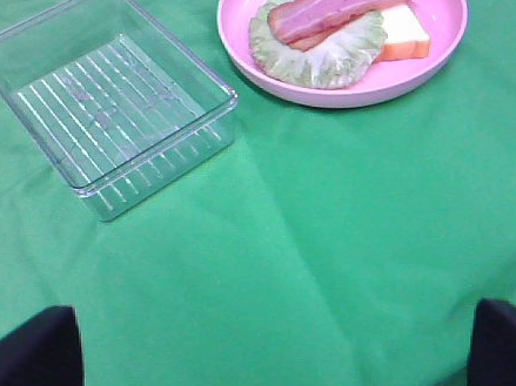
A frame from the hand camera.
Please report the left/right offset of the bacon strip @ <327, 8> from the gripper. Answer in inches. Digits only. Positive means right.
2.0
What's the approach distance from the fingertips to the bacon strip @ <327, 8>? Answer in inches. Digits only.
16.1
